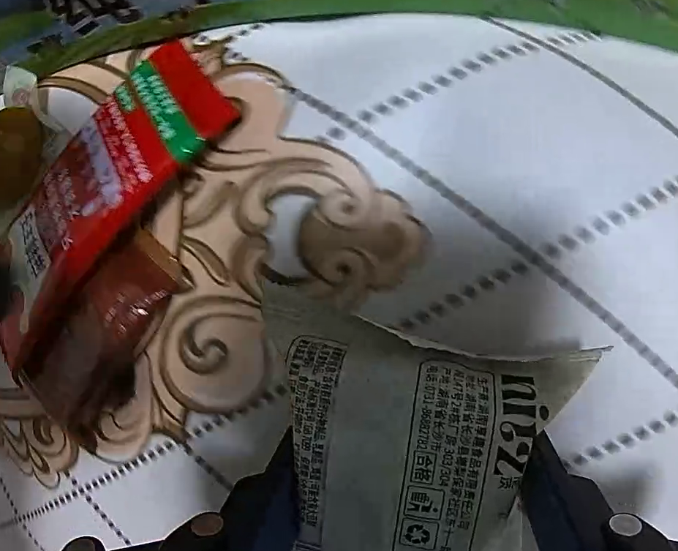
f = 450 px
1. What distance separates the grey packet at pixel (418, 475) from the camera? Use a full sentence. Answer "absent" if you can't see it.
The z-distance from the camera to the grey packet at pixel (418, 475) is 8.8 centimeters.
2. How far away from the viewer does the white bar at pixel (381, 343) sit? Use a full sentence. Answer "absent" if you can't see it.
absent
